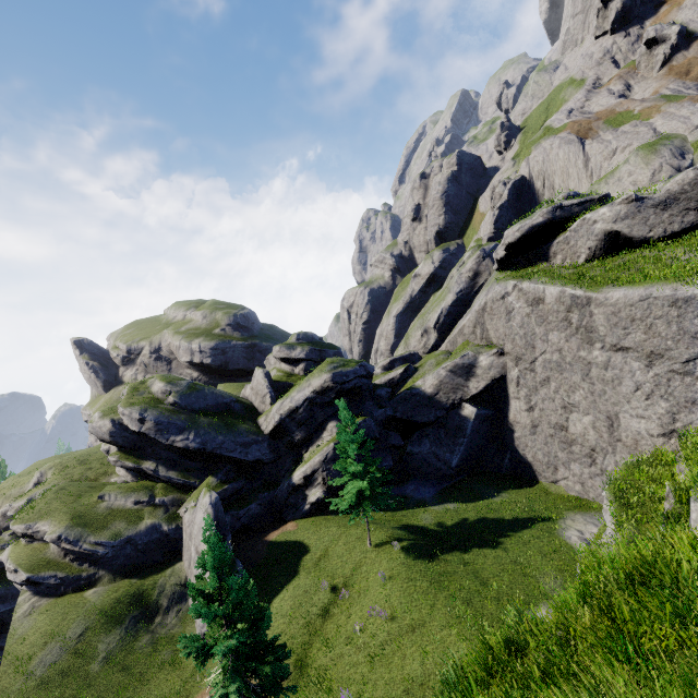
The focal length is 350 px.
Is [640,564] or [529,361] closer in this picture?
[640,564]

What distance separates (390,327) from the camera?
64.9 metres

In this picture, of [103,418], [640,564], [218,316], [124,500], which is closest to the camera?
[640,564]

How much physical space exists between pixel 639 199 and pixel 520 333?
12623 mm

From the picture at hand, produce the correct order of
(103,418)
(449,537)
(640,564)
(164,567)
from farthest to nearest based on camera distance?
(103,418) → (164,567) → (449,537) → (640,564)

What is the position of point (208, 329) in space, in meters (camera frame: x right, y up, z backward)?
(-24.29, 3.31, -60.50)

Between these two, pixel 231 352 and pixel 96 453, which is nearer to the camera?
pixel 96 453

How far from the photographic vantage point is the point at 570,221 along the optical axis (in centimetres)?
3038

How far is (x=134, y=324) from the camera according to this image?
72125 mm

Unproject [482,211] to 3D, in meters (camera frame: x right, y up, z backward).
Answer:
(25.43, 26.26, -66.44)

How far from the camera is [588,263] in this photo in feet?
91.1

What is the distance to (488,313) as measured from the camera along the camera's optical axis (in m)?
33.0

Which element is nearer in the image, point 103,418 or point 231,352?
point 103,418

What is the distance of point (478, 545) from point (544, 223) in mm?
26469

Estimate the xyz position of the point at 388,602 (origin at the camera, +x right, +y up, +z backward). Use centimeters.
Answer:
(228, -1450, -1995)

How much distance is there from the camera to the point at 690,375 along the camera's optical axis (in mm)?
18688

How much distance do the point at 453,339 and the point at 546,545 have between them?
72.4 feet

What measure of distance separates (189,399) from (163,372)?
31502mm

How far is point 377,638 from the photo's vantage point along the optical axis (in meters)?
18.5

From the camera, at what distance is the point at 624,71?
55562mm

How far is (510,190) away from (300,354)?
3942 centimetres

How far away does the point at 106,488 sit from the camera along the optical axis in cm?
3216

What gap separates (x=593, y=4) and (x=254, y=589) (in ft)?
395
